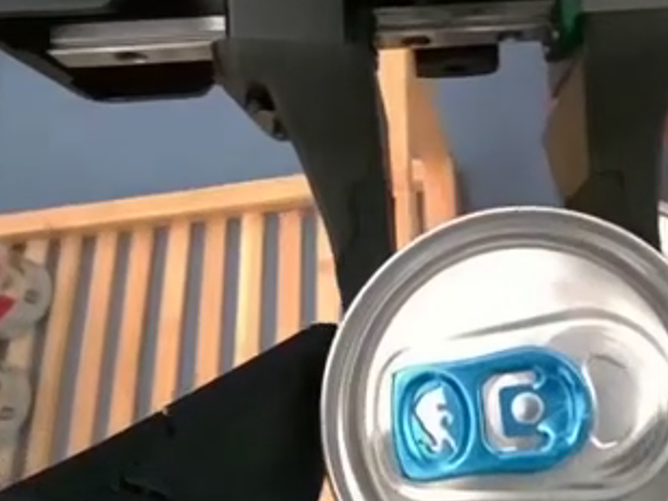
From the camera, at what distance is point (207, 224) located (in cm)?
51.6

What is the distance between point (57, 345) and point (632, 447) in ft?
1.576

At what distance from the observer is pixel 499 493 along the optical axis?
0.276ft

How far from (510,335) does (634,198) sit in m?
0.061

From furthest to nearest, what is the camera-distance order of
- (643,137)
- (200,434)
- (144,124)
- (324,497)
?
1. (144,124)
2. (324,497)
3. (643,137)
4. (200,434)

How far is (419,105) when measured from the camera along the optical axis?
1.279 feet

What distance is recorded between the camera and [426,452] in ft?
0.283

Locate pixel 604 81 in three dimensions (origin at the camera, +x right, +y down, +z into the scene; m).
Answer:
(0.053, -0.033, 0.130)

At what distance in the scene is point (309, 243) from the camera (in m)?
0.490

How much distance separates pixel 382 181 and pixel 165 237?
0.408 meters

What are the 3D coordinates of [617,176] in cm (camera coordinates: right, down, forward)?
(5.6, -1.5, 13.1)

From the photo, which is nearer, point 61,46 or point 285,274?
point 61,46

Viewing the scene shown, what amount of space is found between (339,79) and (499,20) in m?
0.043

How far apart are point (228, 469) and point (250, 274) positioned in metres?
0.419

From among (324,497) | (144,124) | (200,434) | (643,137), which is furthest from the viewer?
(144,124)

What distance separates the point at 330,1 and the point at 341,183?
0.034m

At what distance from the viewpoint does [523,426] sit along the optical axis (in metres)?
0.083

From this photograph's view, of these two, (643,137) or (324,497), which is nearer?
(643,137)

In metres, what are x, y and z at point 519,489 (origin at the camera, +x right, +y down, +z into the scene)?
(0.023, 0.029, 0.084)

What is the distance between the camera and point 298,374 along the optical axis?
0.295 feet

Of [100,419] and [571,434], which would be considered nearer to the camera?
[571,434]

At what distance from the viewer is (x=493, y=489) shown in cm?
8.4

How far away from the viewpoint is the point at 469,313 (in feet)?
0.291
